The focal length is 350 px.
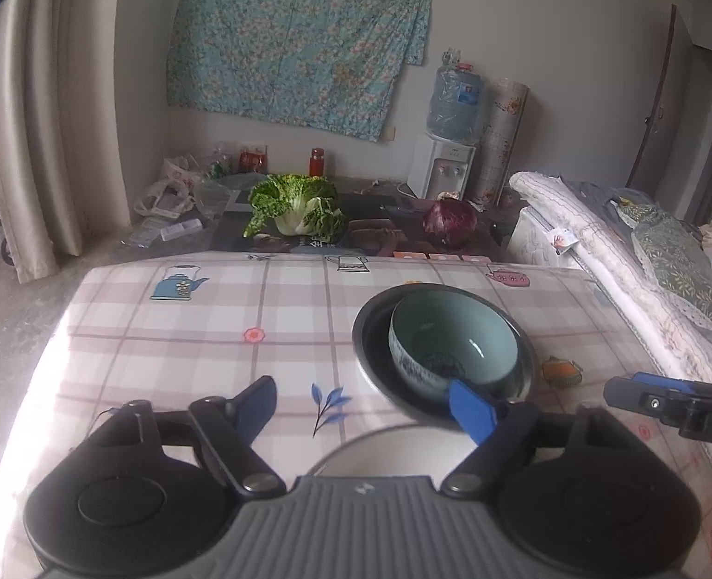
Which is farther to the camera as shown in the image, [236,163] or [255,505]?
[236,163]

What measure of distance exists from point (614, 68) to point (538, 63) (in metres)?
0.655

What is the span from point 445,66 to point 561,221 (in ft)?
4.592

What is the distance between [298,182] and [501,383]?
42.4 cm

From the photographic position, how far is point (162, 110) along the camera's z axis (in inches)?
57.93

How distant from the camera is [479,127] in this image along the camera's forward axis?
172.4 centimetres

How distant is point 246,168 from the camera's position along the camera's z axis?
1845mm

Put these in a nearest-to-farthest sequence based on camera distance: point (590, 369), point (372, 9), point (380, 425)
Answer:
point (380, 425), point (590, 369), point (372, 9)

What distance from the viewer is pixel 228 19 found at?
4.212ft

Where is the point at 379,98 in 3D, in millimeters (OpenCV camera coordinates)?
(126, -1052, 1698)

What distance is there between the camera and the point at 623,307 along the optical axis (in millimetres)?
455

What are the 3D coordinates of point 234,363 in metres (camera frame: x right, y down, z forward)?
(-0.111, 0.066, 0.296)

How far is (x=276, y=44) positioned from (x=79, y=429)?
1.868 metres

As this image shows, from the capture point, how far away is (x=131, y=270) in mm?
380

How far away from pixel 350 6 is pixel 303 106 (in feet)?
2.067

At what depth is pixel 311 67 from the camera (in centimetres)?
154.6

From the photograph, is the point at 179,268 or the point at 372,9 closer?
the point at 179,268

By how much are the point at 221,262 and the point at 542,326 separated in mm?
415

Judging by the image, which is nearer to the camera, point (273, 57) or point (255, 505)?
point (255, 505)

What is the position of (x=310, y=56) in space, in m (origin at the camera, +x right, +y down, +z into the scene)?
(-0.246, -1.227, 1.510)

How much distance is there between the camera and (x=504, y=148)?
5.755ft

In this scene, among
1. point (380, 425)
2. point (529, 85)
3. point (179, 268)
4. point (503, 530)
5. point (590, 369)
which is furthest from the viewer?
point (529, 85)

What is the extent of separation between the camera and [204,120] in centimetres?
162.3
